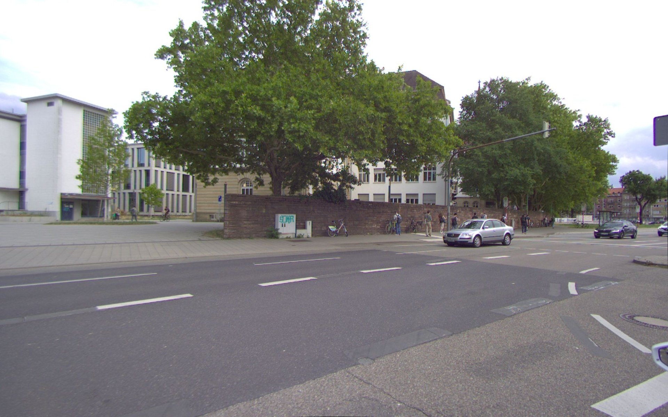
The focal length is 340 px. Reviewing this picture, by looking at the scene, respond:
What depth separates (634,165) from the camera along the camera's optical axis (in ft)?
228

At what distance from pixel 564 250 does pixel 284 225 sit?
44.1 feet

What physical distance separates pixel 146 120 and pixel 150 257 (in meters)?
11.5

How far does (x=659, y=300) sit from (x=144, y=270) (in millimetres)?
10540

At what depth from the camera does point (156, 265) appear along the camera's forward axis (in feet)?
30.5

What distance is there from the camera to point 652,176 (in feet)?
228

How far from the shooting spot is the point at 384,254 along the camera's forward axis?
1168 cm

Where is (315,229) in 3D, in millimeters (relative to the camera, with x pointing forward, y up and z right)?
(21492, -1143, -1355)

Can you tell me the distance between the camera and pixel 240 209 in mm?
18430

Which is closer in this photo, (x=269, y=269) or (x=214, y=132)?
(x=269, y=269)

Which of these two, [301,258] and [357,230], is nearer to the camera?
[301,258]

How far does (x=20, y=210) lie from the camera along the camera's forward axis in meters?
34.0

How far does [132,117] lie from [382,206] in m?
16.5

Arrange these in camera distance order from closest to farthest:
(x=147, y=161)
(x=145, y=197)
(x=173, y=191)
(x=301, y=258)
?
1. (x=301, y=258)
2. (x=145, y=197)
3. (x=147, y=161)
4. (x=173, y=191)

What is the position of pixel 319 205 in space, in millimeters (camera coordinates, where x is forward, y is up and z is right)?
(21761, 314, -1062)

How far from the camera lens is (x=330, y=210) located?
2233 cm

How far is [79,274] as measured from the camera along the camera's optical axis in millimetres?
7797

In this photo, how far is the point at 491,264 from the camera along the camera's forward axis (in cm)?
968

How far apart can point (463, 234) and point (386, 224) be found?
330 inches

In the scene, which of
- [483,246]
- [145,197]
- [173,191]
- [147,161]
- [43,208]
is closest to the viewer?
[483,246]

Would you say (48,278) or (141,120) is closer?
(48,278)

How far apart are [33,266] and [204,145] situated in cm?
1266

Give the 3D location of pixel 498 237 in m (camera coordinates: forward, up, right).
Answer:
(18.39, -1.35, 8.71)
